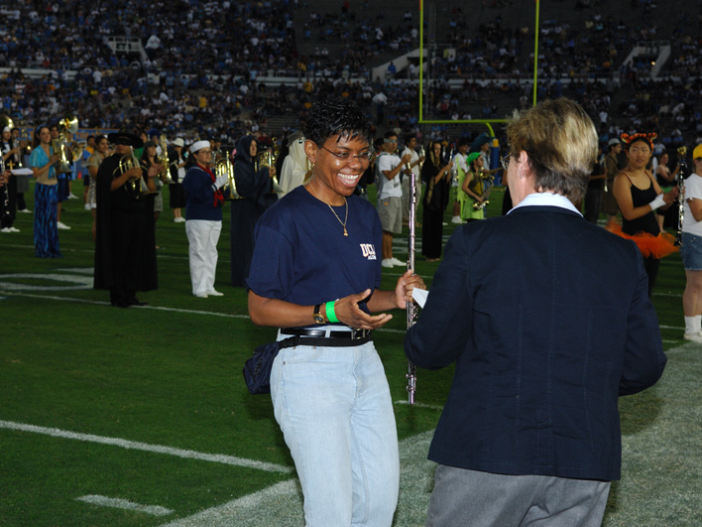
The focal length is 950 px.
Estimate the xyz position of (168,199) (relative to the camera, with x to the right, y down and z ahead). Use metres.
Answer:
(-5.64, -1.96, 29.27)

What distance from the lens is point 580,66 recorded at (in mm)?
50750

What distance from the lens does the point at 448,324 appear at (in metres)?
2.38

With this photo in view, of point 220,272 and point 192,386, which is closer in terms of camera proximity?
point 192,386

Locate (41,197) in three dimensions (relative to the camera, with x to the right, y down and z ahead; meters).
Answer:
(-4.94, -1.04, 15.12)

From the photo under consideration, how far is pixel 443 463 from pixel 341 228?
43.1 inches

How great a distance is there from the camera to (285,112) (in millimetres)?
51656

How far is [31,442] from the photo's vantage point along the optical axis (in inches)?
226

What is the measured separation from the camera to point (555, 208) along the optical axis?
2416 mm

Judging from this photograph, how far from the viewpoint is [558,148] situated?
2416 mm

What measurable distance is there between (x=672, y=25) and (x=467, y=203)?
40712 millimetres

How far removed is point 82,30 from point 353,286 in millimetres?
59403

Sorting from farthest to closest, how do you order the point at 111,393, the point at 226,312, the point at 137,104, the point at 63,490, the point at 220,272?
1. the point at 137,104
2. the point at 220,272
3. the point at 226,312
4. the point at 111,393
5. the point at 63,490

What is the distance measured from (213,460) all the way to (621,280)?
3.54m

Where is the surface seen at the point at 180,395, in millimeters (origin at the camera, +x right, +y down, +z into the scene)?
(-1236, 959, 6898)

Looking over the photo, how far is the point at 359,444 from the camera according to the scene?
320cm

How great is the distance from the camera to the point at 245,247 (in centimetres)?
1220

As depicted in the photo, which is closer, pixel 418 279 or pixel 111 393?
pixel 418 279

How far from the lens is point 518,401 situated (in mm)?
2336

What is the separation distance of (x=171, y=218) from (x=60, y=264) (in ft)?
26.3

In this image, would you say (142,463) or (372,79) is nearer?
(142,463)

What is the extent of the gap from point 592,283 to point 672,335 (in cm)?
747

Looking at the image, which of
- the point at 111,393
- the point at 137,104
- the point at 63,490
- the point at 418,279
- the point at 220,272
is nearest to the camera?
the point at 418,279
